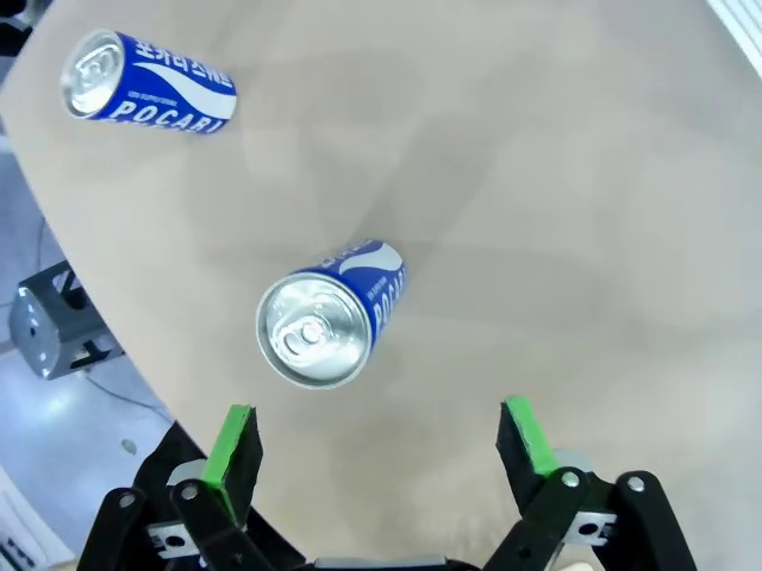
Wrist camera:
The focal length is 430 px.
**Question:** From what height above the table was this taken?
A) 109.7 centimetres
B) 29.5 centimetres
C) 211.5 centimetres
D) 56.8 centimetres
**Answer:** B

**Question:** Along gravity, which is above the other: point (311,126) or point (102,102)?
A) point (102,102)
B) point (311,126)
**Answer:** A

